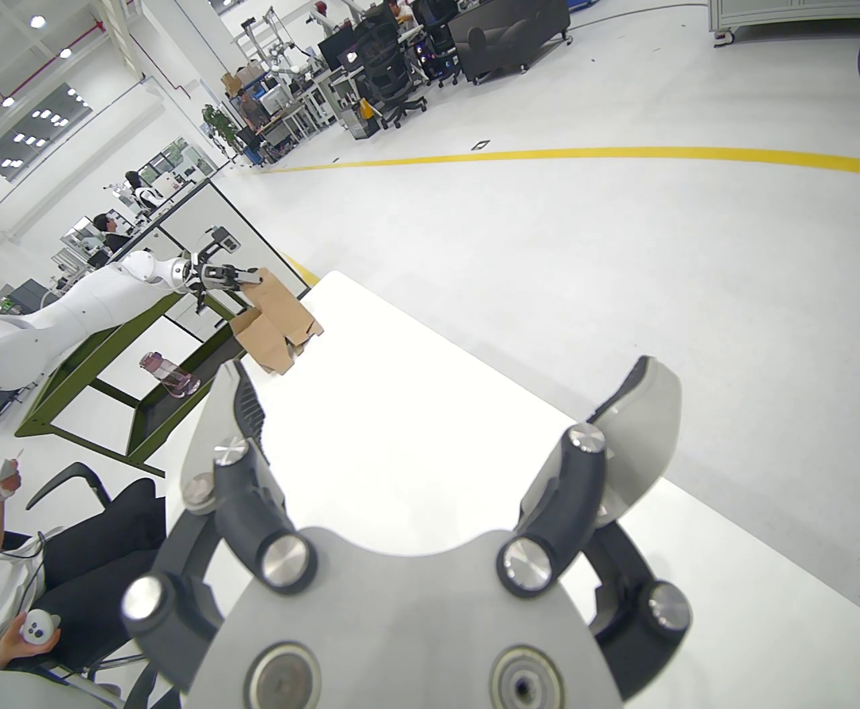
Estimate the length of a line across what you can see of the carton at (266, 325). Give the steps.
True size ≈ 14.7 cm
Opposite edges: (244, 348), (296, 297)
Apparent size = √((296 - 244)² + (348 - 297)²) = 73 px
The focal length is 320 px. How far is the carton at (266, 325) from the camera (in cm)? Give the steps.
Depth = focal length · true size / apparent size = 320 · 14.7 / 73 = 64.4 cm
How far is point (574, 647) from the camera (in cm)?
4.6
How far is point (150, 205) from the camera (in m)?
2.968
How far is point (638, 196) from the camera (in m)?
1.344
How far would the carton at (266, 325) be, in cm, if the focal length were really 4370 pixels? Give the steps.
Depth = focal length · true size / apparent size = 4370 · 14.7 / 73 = 880.0 cm
